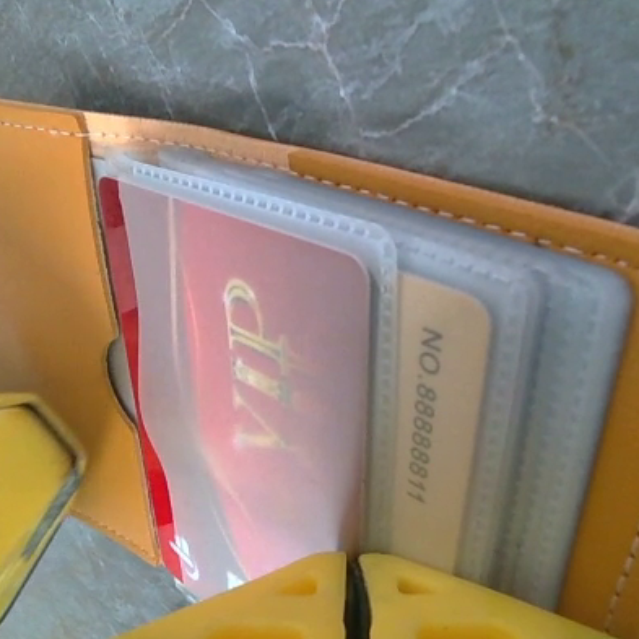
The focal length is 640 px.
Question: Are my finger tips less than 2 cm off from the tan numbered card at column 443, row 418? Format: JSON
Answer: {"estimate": false}

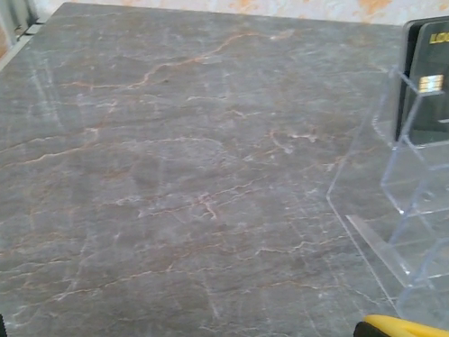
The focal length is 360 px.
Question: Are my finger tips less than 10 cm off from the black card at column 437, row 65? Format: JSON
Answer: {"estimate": false}

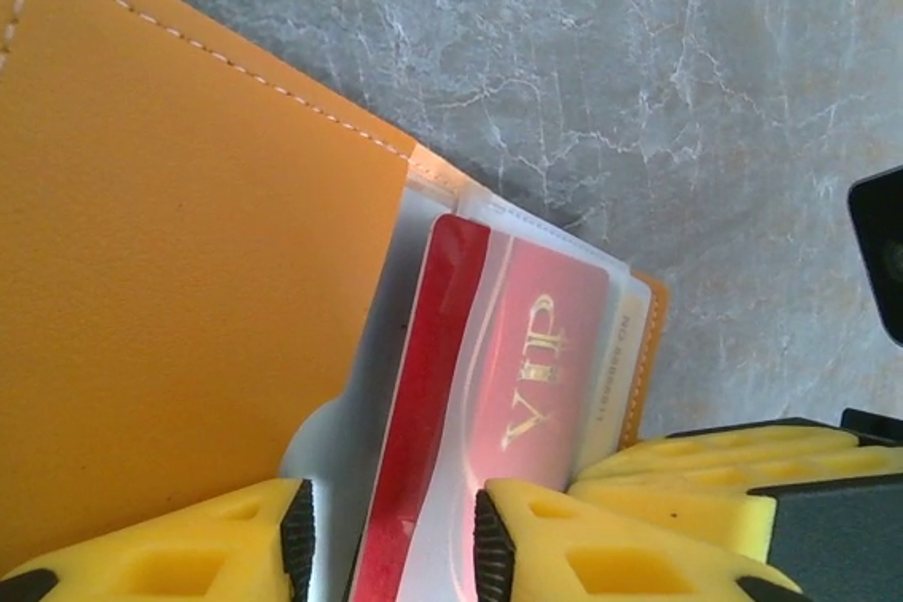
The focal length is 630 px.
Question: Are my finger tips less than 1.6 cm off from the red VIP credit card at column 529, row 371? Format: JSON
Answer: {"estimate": false}

